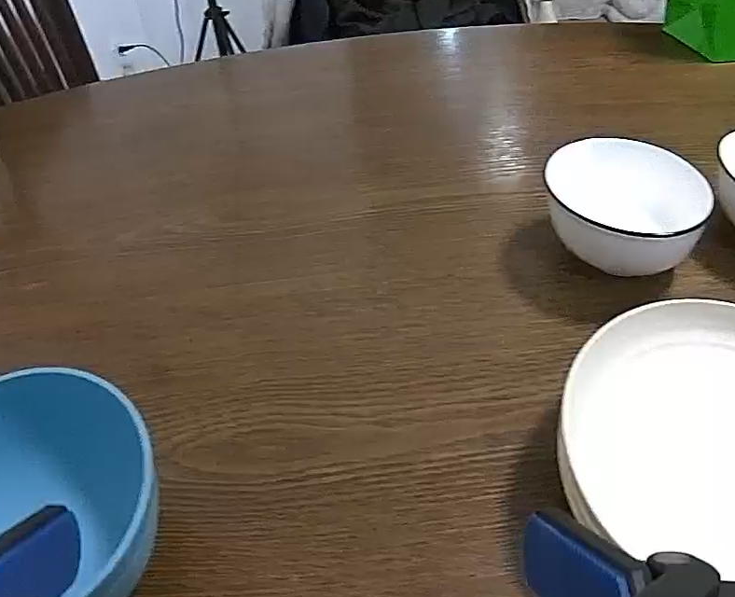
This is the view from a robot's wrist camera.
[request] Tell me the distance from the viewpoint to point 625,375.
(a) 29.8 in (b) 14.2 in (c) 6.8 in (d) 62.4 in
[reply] (b) 14.2 in
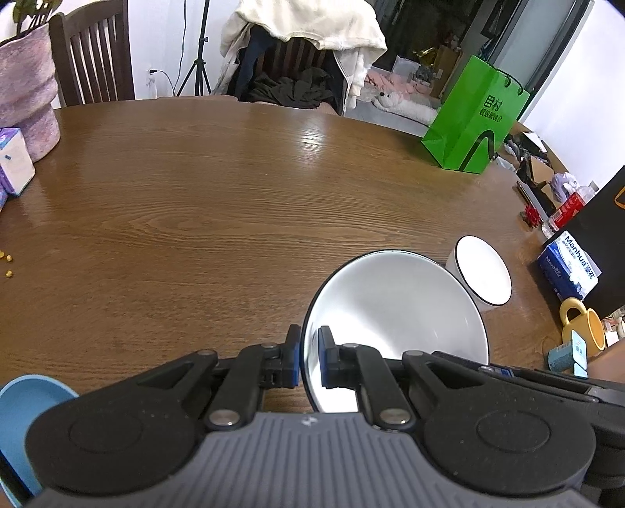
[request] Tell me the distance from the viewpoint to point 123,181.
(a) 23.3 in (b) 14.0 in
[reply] (b) 14.0 in
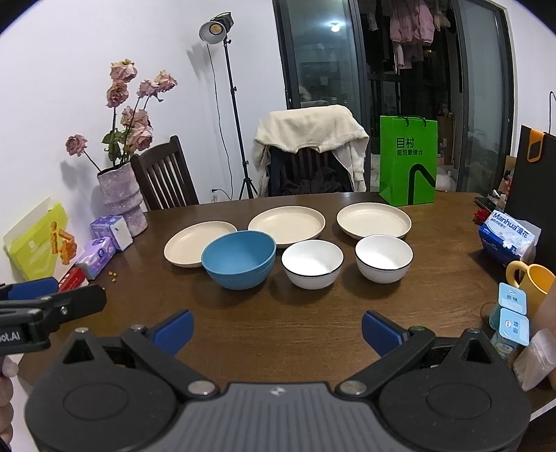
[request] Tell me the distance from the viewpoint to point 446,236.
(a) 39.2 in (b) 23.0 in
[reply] (b) 23.0 in
